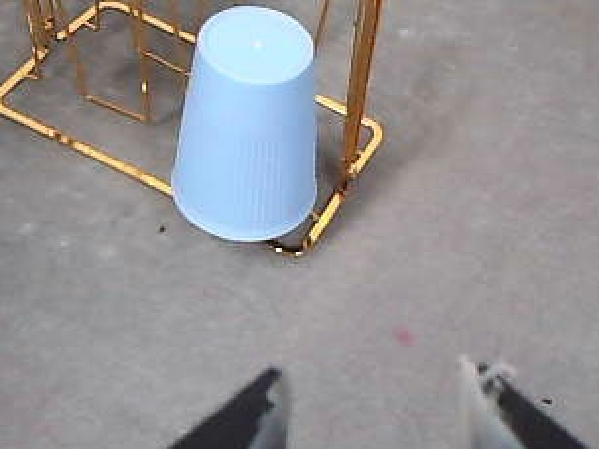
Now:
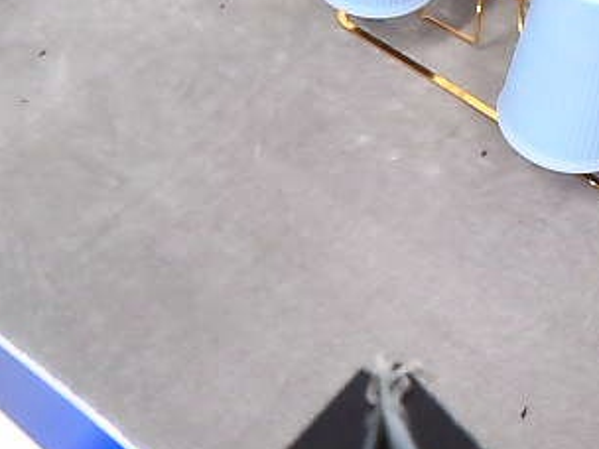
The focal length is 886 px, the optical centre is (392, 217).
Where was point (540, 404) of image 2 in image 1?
out of view
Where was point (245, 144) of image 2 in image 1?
out of view
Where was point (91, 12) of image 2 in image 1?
out of view
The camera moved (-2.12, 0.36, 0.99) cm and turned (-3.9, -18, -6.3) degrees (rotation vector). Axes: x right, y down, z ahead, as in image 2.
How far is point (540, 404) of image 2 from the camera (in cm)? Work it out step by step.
Same point in image 1: out of view, so can't triangulate
Estimated depth ≈ 45.0 cm
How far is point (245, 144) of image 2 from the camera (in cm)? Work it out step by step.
Same point in image 1: out of view, so can't triangulate
Estimated depth ≈ 53.9 cm
